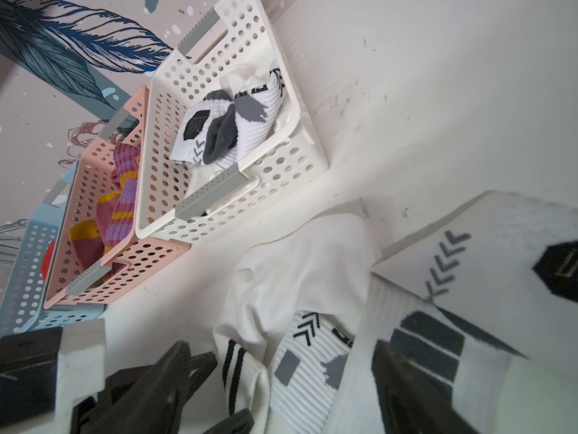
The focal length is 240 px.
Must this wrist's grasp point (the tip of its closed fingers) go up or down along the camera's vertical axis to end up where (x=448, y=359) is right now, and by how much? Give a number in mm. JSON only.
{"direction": "down", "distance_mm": 28}

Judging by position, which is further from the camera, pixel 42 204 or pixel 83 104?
pixel 42 204

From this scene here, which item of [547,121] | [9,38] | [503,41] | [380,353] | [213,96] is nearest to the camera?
[380,353]

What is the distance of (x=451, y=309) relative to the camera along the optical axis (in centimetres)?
14.4

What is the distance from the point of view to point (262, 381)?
7.51 inches

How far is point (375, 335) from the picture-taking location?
6.29 inches

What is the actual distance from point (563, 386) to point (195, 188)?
0.344 metres

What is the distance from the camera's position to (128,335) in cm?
33.8

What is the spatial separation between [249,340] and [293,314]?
0.046 metres

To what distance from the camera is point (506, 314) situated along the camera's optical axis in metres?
0.129

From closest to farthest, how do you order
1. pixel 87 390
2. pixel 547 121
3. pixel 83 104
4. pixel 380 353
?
pixel 380 353
pixel 87 390
pixel 547 121
pixel 83 104

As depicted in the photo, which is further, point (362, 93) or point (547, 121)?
point (362, 93)

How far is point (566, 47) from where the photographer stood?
18.3cm

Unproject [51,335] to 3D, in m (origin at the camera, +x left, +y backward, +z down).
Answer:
(0.126, -0.124, 0.058)

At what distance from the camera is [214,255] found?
0.300 m

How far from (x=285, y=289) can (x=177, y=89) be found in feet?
1.230

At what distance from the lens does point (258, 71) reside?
1.214 feet

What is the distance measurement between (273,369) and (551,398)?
16.7 cm

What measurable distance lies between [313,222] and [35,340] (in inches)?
7.59

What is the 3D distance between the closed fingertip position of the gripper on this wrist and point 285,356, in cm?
11.8

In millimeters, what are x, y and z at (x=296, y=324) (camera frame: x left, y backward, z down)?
(-6, -200, 82)

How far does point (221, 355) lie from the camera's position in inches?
9.10

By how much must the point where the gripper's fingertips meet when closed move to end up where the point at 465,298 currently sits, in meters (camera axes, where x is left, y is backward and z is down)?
(-0.103, -0.047, -0.007)

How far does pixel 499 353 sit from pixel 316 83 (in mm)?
288

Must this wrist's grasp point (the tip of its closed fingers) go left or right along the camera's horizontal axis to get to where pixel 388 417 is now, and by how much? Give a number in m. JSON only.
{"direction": "right", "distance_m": 0.036}

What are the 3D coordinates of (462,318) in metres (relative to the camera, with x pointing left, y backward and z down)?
(-0.096, -0.140, 0.053)
